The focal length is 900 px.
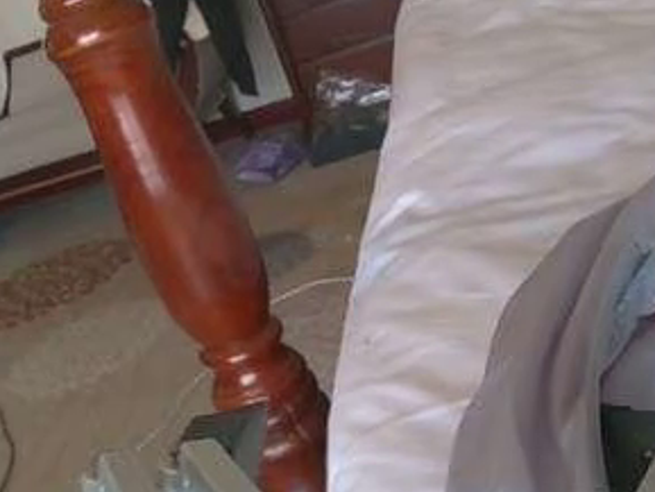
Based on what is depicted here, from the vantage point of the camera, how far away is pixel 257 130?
3821mm

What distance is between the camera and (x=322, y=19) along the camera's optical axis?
3236 millimetres

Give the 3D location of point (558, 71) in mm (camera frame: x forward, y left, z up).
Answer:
(863, -228, 172)

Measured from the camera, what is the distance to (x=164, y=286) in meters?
0.77

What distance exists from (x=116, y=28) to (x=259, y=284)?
0.25 m

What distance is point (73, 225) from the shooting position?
3431mm

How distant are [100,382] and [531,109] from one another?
5.227ft

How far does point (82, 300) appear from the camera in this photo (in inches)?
105.58

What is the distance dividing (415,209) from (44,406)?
64.20 inches

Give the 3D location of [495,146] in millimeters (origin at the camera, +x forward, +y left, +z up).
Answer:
(750, -143, 85)

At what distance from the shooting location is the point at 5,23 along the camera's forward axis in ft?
12.60

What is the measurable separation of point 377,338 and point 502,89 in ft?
1.40

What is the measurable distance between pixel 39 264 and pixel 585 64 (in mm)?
2624

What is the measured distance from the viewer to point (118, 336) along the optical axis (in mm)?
2340

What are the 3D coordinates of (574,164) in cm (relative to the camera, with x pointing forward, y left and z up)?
(66.2, -18.6, 6.2)

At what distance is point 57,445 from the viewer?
191.8 cm

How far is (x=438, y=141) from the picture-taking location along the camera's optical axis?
816mm
